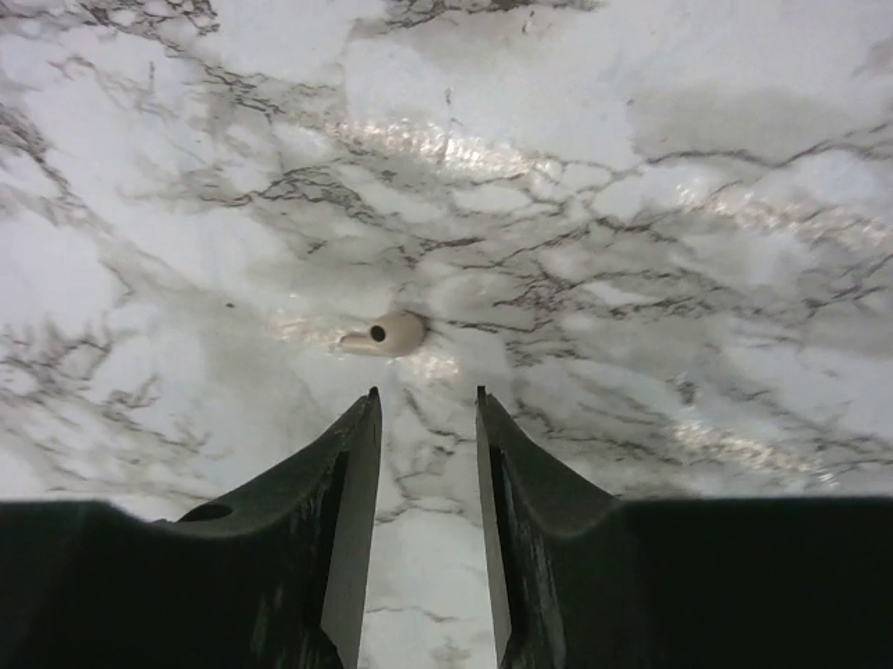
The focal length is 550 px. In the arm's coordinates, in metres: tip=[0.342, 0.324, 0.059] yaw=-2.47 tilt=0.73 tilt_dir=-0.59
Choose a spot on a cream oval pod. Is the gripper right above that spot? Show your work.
Cream oval pod: at (395, 335)
Going straight down, the gripper lands at: (464, 373)
Gap right in the image ≈ -0.020 m
Gap up in the image ≈ 0.015 m
Image right, in the arm's axes = (cos(yaw), sin(yaw)) = (cos(-2.47), sin(-2.47)) = (-0.783, -0.622)
Image up, in the arm's axes = (-sin(yaw), cos(yaw)) = (0.622, -0.783)
Move = gap right × image right + gap up × image up = -0.020 × (-0.783, -0.622) + 0.015 × (0.622, -0.783) = (0.025, 0.001) m
Goal = tip + move = (0.342, 0.324) + (0.025, 0.001) = (0.367, 0.325) m
Length of the move = √(0.025² + 0.001²) = 0.025 m
Lined up (within 0.02 m)? 0.025 ≥ 0.02, so no
